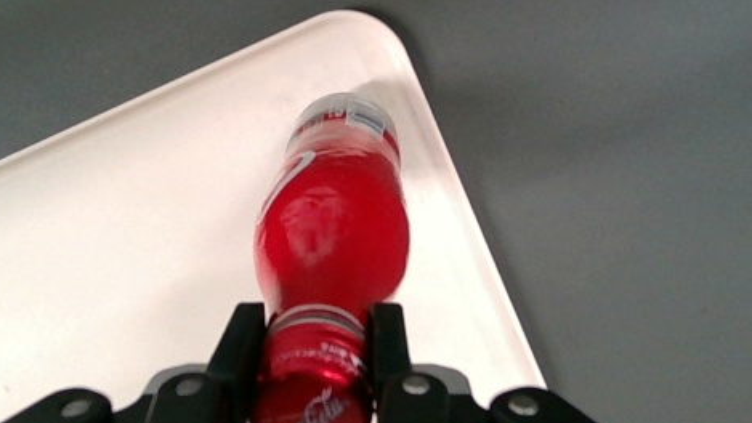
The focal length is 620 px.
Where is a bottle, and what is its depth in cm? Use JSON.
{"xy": [332, 226], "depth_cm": 17.4}
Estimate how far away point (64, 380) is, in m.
0.368
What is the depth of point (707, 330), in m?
0.332
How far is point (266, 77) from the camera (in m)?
0.327
